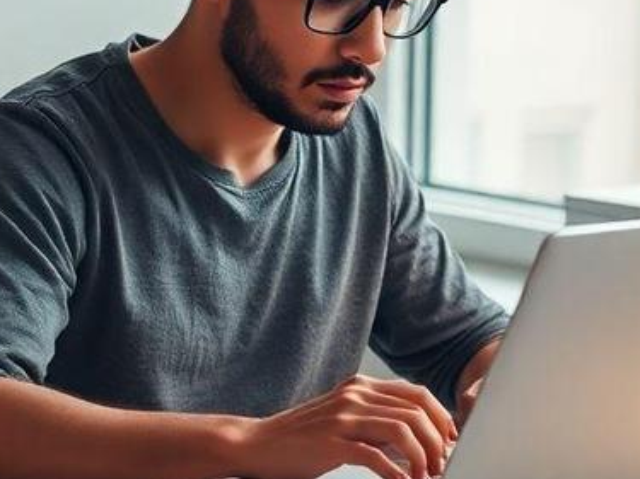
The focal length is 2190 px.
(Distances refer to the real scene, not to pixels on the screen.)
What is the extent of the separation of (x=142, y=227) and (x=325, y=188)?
0.83ft

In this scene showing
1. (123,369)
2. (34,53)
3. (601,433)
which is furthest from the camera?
(34,53)

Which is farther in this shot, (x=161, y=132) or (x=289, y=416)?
(x=161, y=132)

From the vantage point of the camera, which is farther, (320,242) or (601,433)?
(320,242)

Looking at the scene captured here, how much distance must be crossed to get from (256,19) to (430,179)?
1.95 meters

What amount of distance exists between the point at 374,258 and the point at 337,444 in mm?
645

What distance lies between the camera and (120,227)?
2155mm

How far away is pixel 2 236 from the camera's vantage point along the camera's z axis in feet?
6.68

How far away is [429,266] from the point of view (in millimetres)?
2416

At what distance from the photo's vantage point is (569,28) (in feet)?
20.3

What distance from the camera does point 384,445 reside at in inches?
69.2

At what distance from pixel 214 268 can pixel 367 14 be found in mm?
316

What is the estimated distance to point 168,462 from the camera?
182 cm

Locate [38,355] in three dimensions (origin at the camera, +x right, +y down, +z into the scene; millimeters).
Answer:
(-257, 106, 1993)

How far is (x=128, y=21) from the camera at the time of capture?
147 inches

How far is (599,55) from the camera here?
6.27m

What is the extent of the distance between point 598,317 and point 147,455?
1.39ft

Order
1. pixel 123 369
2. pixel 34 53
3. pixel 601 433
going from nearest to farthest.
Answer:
pixel 601 433 < pixel 123 369 < pixel 34 53

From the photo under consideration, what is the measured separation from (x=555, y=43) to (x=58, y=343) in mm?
4394

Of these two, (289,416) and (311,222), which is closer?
(289,416)

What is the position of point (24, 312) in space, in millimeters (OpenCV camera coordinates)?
(-271, 67, 2004)

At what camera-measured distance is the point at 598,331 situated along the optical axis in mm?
1634

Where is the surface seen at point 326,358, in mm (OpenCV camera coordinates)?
(7, 129, 2361)
